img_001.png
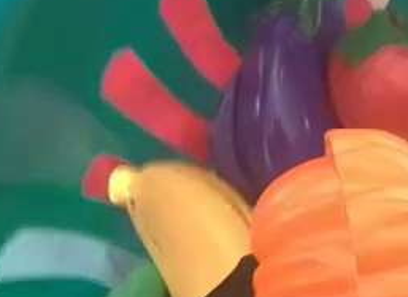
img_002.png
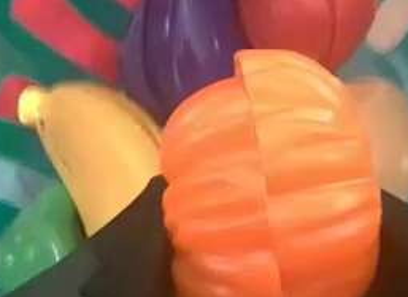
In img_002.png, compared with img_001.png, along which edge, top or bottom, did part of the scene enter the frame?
Bottom.
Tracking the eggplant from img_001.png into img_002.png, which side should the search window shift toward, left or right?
Left.
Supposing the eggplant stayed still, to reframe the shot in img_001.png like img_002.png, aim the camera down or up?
Down.
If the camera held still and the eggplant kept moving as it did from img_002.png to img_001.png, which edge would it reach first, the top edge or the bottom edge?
The bottom edge.
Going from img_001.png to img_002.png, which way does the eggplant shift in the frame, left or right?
Left.
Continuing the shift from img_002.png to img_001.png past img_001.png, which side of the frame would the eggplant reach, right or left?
Right.
